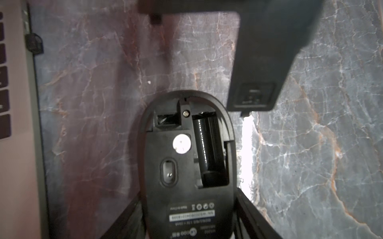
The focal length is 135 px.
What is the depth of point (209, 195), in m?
0.075
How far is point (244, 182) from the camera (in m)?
0.107
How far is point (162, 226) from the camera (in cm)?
7.2
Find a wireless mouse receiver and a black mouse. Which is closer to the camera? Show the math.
Wireless mouse receiver: at (33, 44), depth ≈ 10.9 cm
Black mouse: at (187, 165), depth ≈ 7.5 cm
Compare the depths: 7.5 < 10.9
Closer to the camera: black mouse
